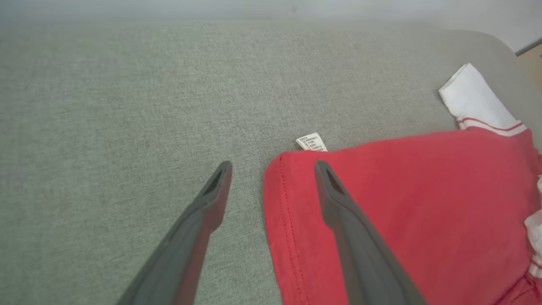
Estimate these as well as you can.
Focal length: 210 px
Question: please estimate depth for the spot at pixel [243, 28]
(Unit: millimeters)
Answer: 208 mm

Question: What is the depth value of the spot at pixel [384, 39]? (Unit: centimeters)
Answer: 28.3 cm

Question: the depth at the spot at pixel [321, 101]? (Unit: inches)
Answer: 7.9 in

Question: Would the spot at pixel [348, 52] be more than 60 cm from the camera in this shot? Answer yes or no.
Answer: no

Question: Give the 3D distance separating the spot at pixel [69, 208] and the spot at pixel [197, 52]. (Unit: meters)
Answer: 0.151 m

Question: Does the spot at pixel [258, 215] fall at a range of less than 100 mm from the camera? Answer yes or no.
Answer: no

